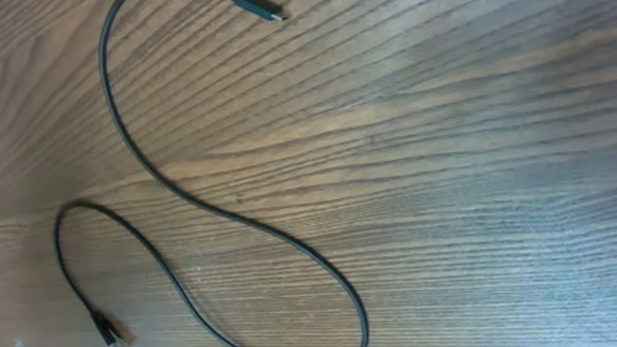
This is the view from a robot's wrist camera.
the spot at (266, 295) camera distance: 35 cm.
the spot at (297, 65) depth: 27 cm.
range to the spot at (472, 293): 28 cm.
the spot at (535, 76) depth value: 23 cm.
